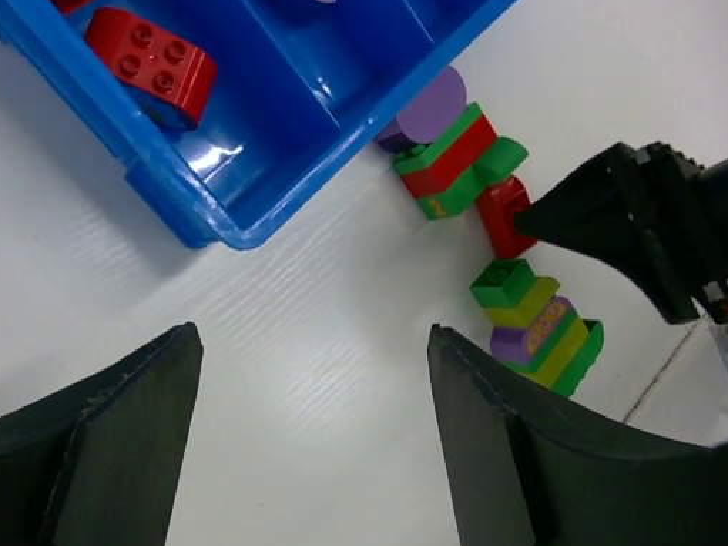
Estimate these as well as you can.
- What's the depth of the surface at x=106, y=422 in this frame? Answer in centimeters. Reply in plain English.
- Relative to the camera, the surface at x=106, y=422 sits at a depth of 8.9 centimetres.
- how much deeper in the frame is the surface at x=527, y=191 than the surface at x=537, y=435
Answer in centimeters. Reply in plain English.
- Along the depth axis, the surface at x=527, y=191 lies beyond the surface at x=537, y=435 by 36.2 centimetres.
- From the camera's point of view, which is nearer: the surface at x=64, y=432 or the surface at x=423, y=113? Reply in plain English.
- Between the surface at x=64, y=432 and the surface at x=423, y=113, the one that comes first in depth is the surface at x=64, y=432.
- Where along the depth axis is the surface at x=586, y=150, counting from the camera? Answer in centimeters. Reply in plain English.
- In this image, the depth of the surface at x=586, y=150 is roughly 47.6 centimetres.
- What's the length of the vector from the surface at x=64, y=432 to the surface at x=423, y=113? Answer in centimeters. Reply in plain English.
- The actual distance between the surface at x=64, y=432 and the surface at x=423, y=113 is close to 30.9 centimetres.
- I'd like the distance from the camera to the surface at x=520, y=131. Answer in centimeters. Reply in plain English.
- Measured from the camera, the surface at x=520, y=131 is 43.7 centimetres away.
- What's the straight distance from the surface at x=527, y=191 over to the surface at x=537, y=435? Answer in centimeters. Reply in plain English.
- In the real scene, the surface at x=527, y=191 and the surface at x=537, y=435 are separated by 38.6 centimetres, point to point.
